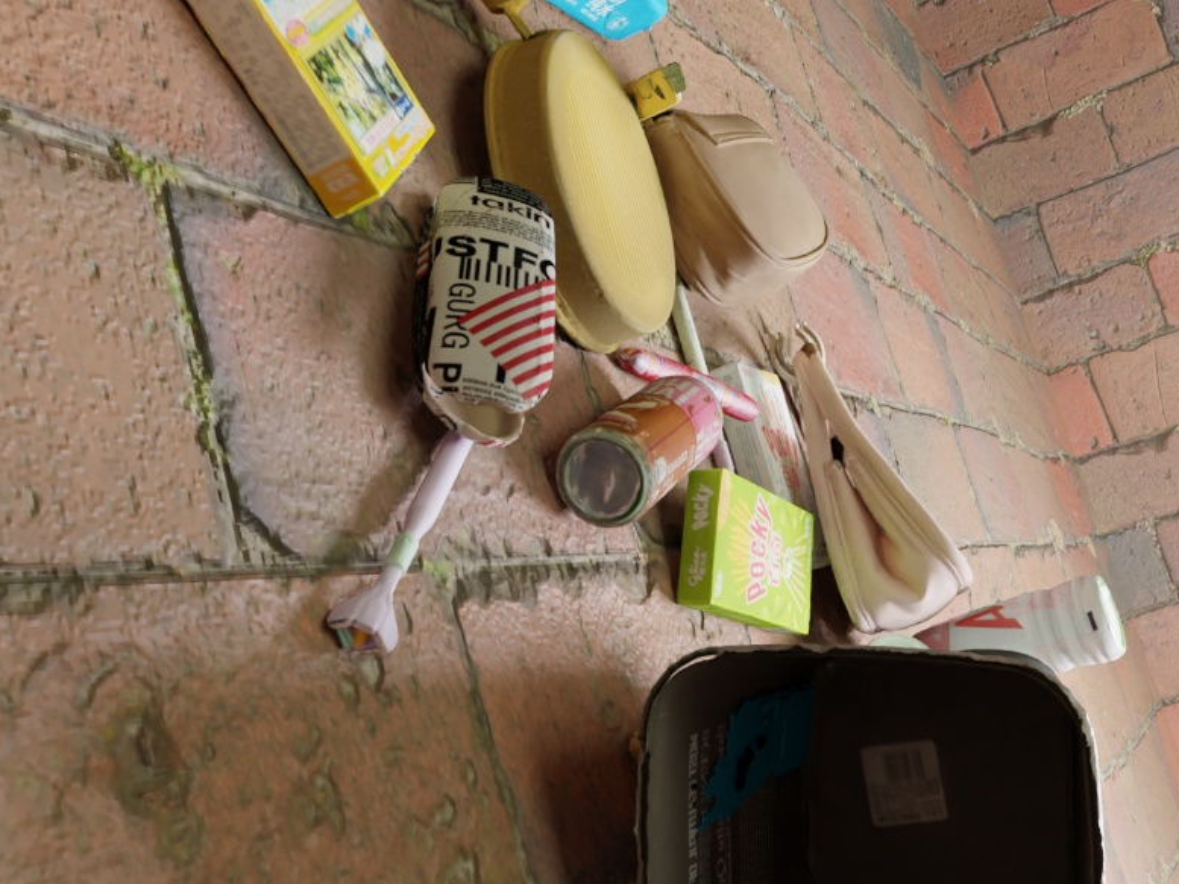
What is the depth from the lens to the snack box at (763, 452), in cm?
104.1
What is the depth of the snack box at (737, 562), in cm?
91.0
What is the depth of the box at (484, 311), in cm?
69.4
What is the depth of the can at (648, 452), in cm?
80.6
